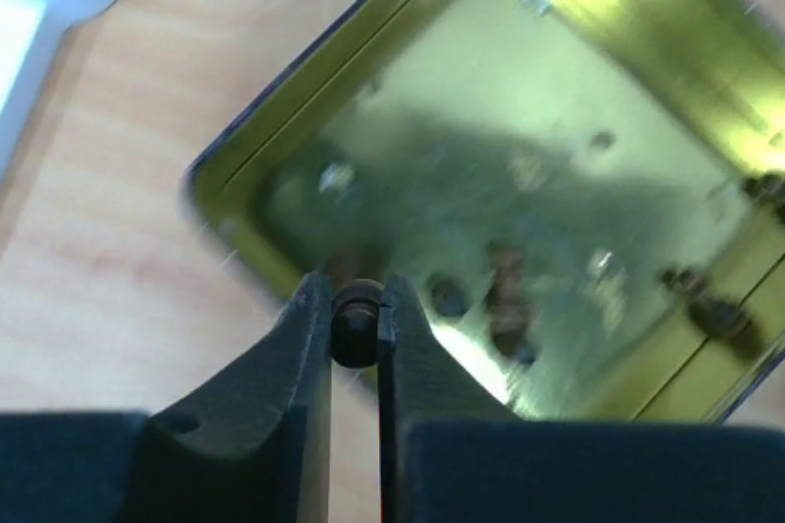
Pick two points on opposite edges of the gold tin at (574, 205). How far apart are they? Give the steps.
True span: about 17.2 cm
Edges: (359, 0), (758, 380)
Span in pixels = sqrt((758 - 359)^2 + (380 - 0)^2) = 551 px
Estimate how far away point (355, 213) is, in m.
0.266
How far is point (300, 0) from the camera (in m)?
0.274
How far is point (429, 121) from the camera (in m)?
0.270
